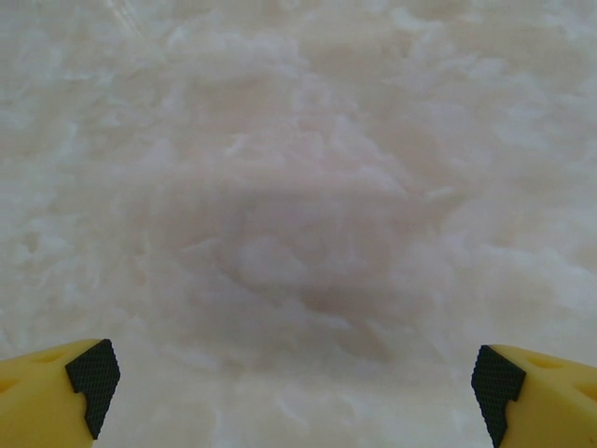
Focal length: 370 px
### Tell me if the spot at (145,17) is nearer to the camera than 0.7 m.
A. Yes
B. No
A

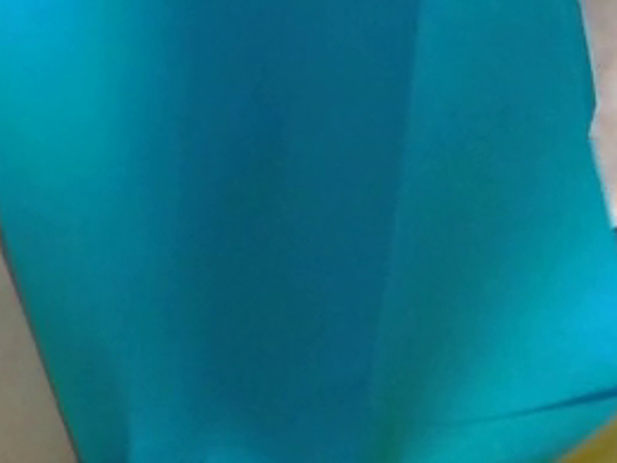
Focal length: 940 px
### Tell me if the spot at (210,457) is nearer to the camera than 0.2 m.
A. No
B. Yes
B

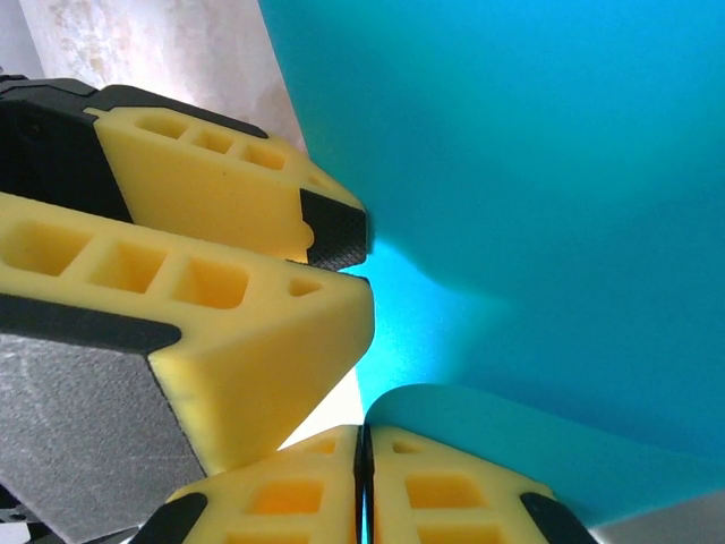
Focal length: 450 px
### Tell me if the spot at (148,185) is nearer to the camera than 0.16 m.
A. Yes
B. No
A

